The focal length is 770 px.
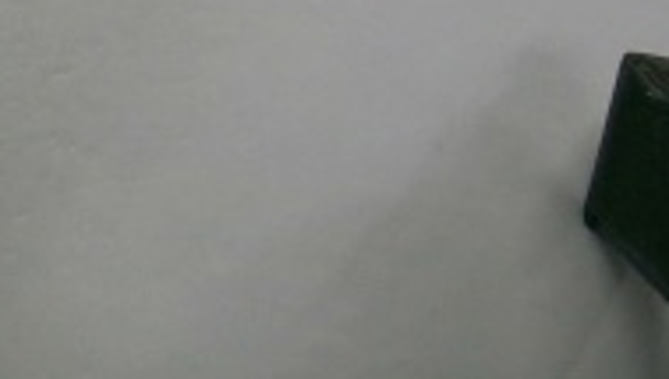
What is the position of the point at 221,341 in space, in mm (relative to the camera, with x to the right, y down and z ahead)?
(-14, 18, 93)

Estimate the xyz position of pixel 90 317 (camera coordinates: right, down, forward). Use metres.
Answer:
(-0.029, 0.015, 0.091)

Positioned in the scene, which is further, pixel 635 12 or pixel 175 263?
pixel 635 12

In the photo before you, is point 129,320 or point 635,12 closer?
point 129,320

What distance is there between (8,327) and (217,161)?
33 millimetres

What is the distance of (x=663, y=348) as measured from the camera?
0.344 ft

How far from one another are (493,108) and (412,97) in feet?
0.036

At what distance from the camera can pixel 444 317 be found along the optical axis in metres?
0.100

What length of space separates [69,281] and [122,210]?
0.011 meters

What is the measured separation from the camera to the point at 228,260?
0.316ft

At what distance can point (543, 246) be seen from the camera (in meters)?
0.106

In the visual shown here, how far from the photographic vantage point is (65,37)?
0.329 feet

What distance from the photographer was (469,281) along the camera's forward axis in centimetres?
10.2

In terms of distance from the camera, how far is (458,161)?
0.107 m

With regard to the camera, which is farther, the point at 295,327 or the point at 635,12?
the point at 635,12

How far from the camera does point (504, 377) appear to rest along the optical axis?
99 millimetres

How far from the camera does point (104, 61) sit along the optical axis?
0.100 m

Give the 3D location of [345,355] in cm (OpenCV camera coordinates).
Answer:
(0.1, 1.9, 9.6)

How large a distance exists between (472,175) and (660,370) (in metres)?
0.031

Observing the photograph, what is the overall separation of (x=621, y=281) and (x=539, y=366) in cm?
1.6
